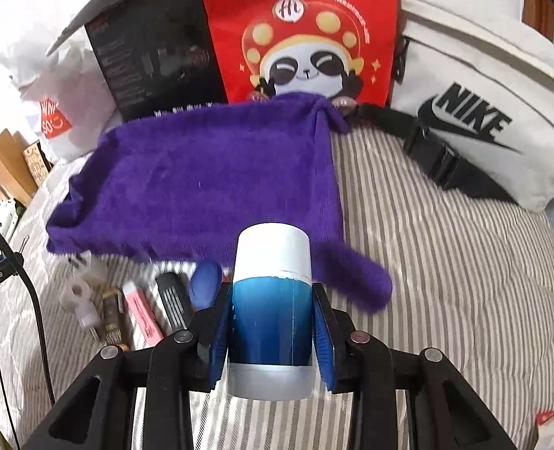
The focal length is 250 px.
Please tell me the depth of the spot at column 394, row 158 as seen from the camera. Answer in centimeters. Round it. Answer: ~26cm
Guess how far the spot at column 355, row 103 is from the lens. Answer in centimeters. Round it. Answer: ~30cm
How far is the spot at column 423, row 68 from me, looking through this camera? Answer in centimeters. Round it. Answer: ~22cm
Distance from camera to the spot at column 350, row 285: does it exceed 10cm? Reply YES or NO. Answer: YES
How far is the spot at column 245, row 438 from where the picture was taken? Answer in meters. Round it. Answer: ~0.12m
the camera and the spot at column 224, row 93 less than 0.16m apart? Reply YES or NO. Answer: NO
